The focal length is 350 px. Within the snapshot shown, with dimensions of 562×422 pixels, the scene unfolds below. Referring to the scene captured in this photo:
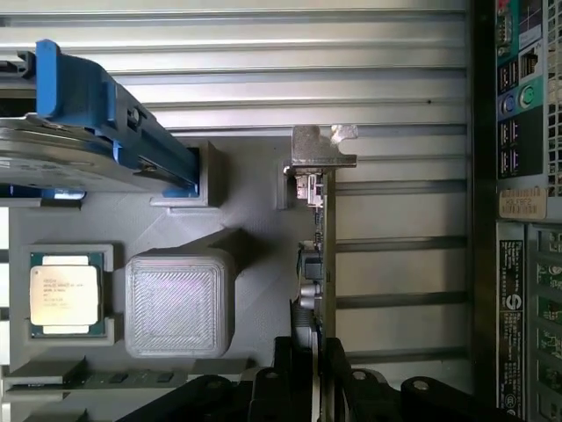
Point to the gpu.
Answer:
(320, 264)

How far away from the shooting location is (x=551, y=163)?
0.566ft

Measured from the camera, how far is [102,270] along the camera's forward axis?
0.213 m

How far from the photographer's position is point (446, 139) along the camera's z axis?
0.235 meters

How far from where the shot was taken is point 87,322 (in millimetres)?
209

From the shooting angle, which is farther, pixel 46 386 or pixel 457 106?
pixel 457 106

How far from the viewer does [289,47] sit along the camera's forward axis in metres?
0.233

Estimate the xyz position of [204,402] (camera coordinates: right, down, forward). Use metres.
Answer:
(-0.019, 0.046, 0.085)

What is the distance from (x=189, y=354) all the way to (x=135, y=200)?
160mm

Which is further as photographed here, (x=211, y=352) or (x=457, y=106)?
(x=457, y=106)

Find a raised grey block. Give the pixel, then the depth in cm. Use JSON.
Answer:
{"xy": [179, 303], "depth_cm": 8.8}

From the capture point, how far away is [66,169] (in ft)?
0.427

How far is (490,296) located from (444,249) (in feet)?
0.132

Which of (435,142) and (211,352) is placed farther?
(435,142)

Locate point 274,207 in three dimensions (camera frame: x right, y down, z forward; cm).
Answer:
(-0.4, -0.5, 22.9)

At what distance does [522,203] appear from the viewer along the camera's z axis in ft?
0.632

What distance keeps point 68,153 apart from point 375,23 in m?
0.216

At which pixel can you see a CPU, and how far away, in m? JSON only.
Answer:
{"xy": [63, 293], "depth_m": 0.208}

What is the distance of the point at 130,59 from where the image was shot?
0.761 ft

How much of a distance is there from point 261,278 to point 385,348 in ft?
0.324
